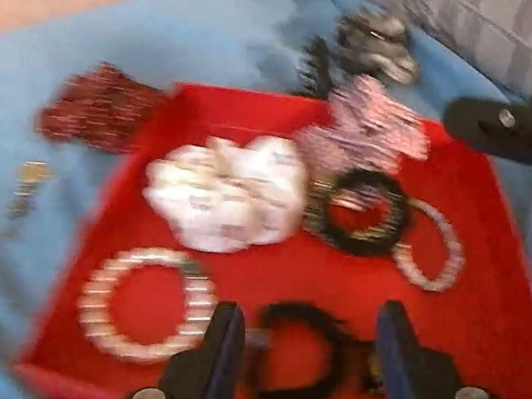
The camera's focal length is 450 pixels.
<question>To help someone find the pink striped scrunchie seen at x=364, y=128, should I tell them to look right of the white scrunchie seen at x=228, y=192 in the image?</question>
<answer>yes</answer>
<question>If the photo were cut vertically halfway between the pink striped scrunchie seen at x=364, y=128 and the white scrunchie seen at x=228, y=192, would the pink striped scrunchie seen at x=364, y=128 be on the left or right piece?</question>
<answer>right</answer>
